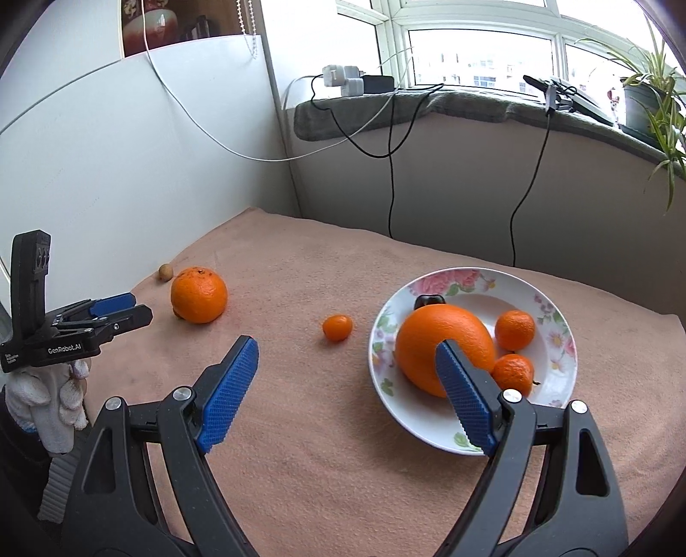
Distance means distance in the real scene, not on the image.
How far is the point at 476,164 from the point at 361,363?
345 mm

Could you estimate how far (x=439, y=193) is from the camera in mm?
425

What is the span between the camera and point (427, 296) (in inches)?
8.71

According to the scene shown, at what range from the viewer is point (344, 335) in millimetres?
242

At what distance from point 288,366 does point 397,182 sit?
0.37m

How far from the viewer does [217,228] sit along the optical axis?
481 mm

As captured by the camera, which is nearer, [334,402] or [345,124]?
[334,402]

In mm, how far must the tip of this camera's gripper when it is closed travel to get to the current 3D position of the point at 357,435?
96

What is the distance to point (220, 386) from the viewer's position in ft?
0.25

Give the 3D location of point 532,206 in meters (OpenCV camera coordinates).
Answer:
(0.302, -0.103, 0.338)

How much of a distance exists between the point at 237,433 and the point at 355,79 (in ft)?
1.87

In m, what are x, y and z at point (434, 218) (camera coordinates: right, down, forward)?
(0.164, -0.095, 0.456)

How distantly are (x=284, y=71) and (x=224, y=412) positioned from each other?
2.145 ft

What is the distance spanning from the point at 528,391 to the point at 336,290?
0.735ft

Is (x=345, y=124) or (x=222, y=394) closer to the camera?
(x=222, y=394)

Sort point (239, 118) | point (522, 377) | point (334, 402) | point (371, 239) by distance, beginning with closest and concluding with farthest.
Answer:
point (522, 377) < point (334, 402) < point (371, 239) < point (239, 118)

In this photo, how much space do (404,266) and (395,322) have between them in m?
0.11

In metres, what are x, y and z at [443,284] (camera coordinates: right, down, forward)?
(0.098, 0.014, 0.248)

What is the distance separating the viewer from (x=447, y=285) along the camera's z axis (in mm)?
248

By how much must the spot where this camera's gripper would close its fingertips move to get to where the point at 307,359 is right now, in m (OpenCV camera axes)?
(-0.036, 0.046, 0.105)

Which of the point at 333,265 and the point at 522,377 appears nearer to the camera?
the point at 522,377

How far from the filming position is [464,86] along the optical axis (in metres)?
0.86

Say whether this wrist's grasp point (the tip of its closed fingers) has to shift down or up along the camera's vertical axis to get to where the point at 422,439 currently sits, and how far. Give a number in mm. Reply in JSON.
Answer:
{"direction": "down", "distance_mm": 69}

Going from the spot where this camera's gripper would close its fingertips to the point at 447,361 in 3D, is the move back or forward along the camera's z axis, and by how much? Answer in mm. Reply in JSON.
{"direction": "back", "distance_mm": 30}

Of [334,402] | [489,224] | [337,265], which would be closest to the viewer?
[334,402]

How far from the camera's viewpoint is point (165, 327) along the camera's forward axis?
0.949 ft

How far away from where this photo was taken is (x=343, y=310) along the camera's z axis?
0.906 ft
